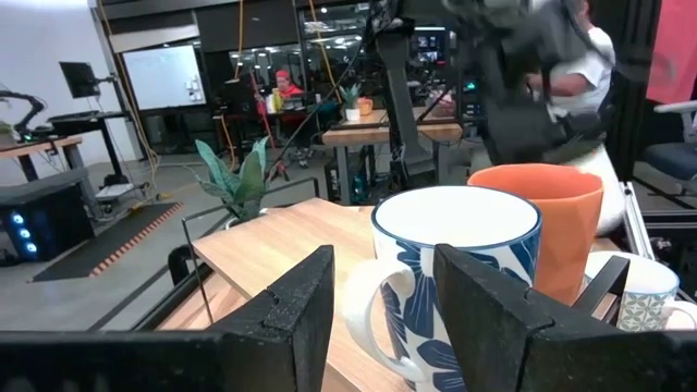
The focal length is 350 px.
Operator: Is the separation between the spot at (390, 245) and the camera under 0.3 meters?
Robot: yes
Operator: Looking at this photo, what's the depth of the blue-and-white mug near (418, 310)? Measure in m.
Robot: 0.16 meters
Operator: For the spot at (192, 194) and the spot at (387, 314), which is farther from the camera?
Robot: the spot at (192, 194)
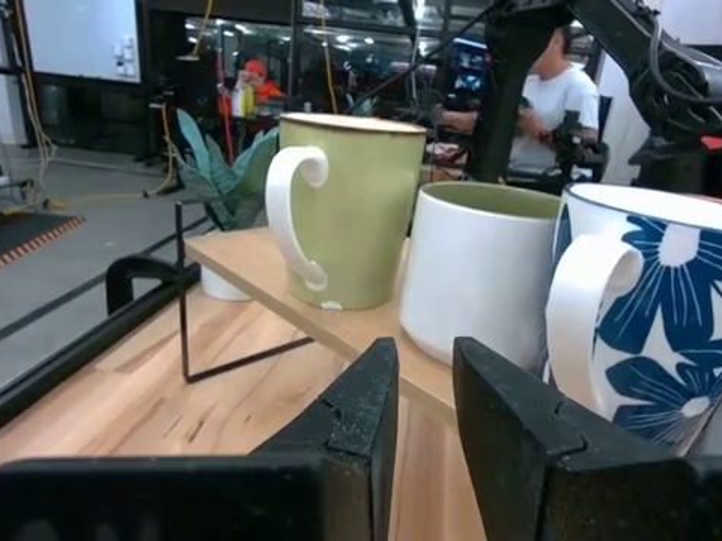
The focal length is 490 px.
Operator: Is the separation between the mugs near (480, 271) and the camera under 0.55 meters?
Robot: yes
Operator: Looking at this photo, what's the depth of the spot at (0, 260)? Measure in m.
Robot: 2.94 meters
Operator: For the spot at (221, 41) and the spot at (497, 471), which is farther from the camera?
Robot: the spot at (221, 41)
